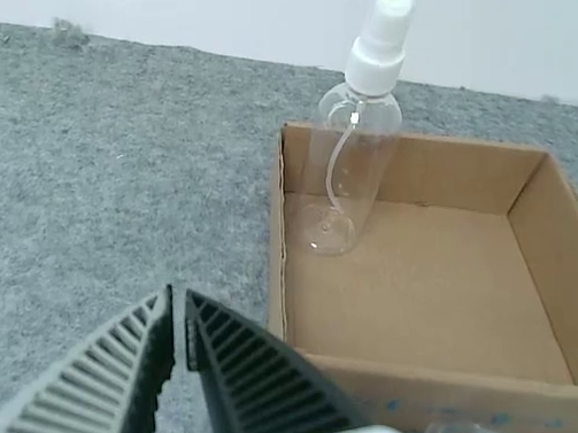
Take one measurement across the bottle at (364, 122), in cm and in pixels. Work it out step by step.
True span ≈ 4.0 cm
Edges: (318, 110), (398, 132)
Span in pixels = √((398 − 318)² + (132 − 110)²) = 83 px
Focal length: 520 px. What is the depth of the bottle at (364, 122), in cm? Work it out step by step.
Distance from the camera = focal length × true span ÷ span in pixels = 520 × 4.0 ÷ 83 = 25.1 cm
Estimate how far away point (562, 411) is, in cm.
20.5
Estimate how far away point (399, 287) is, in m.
0.29
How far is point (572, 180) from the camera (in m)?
0.37
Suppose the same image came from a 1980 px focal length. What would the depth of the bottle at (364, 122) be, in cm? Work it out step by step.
Distance from the camera = focal length × true span ÷ span in pixels = 1980 × 4.0 ÷ 83 = 95.4 cm
